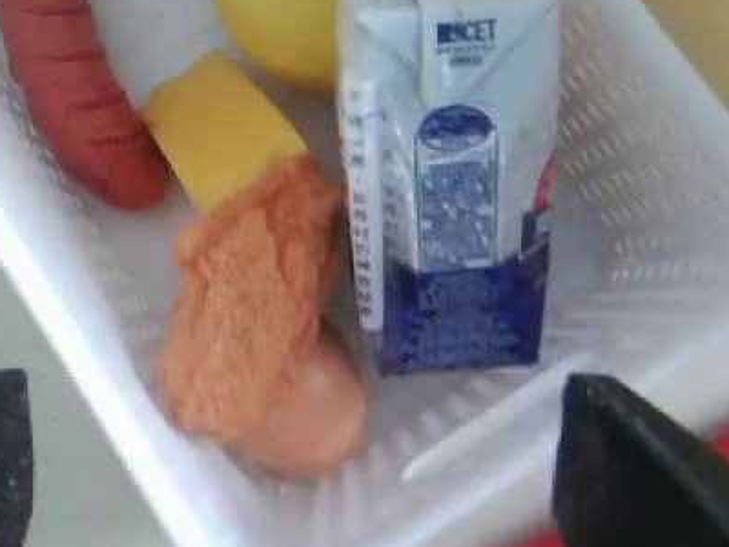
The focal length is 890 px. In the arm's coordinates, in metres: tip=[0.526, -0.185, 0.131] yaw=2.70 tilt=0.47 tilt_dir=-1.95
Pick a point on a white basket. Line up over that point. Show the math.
White basket: at (678, 223)
Spot straight below the gripper: (311, 369)
Offset right in the picture ≈ 0.090 m
Offset up in the picture ≈ 0.037 m
Picture right, in the arm's axes = (cos(yaw), sin(yaw)) = (cos(2.70), sin(2.70)) = (-0.904, 0.427)
Picture up, in the arm's axes = (-sin(yaw), cos(yaw)) = (-0.427, -0.904)
Move = offset right * picture right + offset up * picture up = 0.090 * (-0.904, 0.427) + 0.037 * (-0.427, -0.904) = (-0.097, 0.005) m
Target = tip + move = (0.526, -0.185) + (-0.097, 0.005) = (0.429, -0.180) m
Length of the move = sqrt((-0.097)^2 + 0.005^2) = 0.097 m
Lined up before moving (within 0.02 m)? 0.097 >= 0.02, so no
